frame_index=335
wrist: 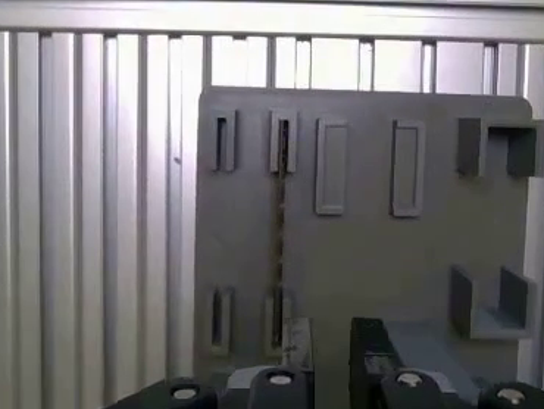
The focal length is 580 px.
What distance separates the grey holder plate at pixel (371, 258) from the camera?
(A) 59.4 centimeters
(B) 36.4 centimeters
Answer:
B
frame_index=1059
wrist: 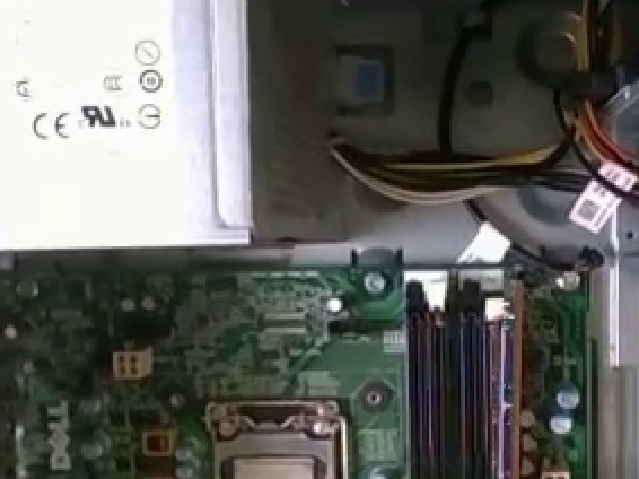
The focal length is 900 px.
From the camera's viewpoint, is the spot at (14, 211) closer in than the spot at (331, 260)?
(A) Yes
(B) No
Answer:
A
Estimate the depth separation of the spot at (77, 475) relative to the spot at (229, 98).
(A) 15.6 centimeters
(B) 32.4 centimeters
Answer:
A
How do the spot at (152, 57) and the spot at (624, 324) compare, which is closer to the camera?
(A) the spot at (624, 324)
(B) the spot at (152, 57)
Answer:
B
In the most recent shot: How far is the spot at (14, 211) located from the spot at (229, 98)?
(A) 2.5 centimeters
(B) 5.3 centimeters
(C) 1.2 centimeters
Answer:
B
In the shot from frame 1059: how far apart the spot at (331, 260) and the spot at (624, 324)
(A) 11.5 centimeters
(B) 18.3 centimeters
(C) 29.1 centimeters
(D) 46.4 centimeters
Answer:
A
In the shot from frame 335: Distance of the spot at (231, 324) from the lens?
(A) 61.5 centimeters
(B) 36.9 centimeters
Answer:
B
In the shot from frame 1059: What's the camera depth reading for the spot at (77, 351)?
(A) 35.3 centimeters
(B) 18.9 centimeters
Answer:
A
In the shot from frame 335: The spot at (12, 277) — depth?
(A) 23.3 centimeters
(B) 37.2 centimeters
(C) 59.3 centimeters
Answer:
B
